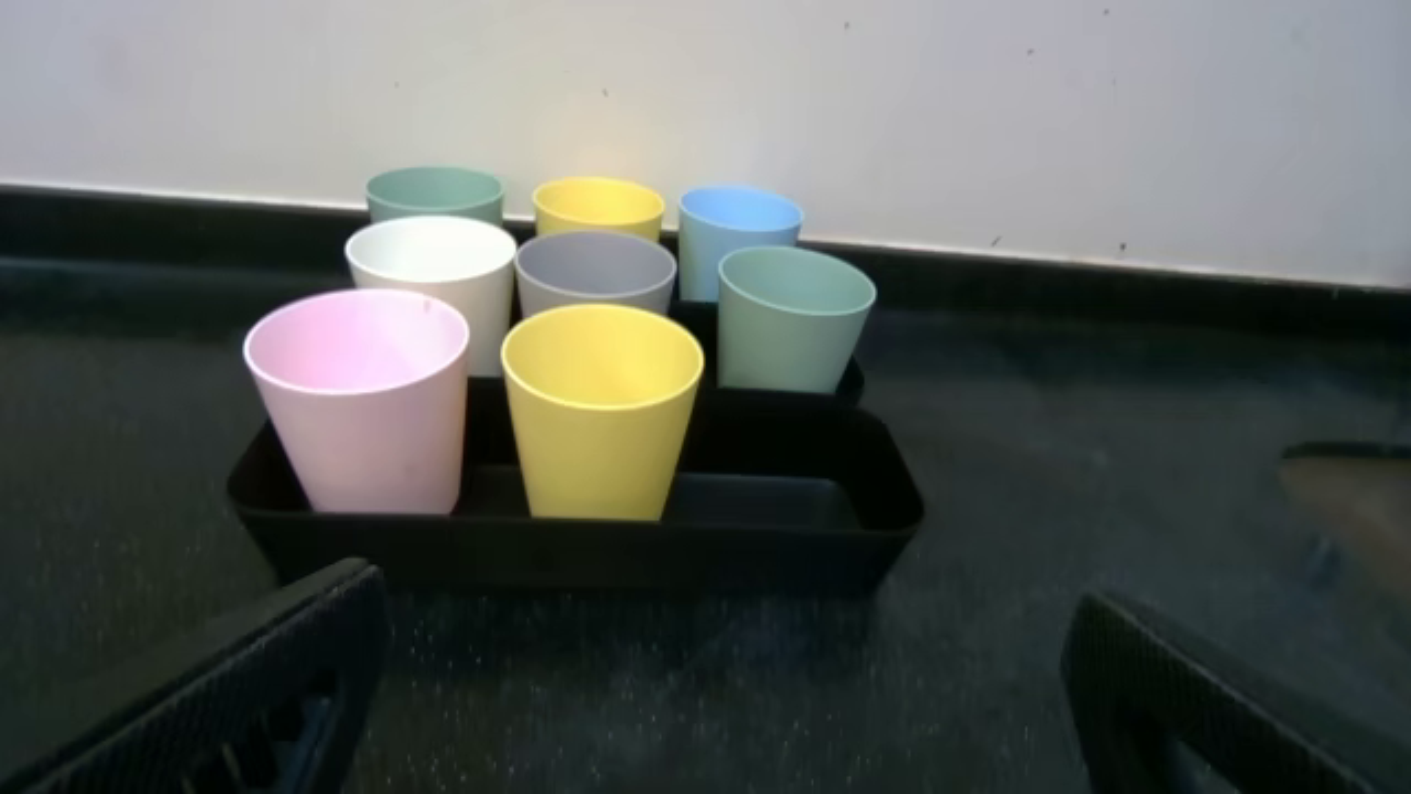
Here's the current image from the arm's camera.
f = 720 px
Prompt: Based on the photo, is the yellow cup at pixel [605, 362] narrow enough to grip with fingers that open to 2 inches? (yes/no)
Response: no

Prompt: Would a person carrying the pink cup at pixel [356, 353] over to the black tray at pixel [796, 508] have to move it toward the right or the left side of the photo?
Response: right

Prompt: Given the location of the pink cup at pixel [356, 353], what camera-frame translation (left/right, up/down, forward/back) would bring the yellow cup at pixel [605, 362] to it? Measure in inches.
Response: 4.0 inches to the left; 0.1 inches up; 0.3 inches back

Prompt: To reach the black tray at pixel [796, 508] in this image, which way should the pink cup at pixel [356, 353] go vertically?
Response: down

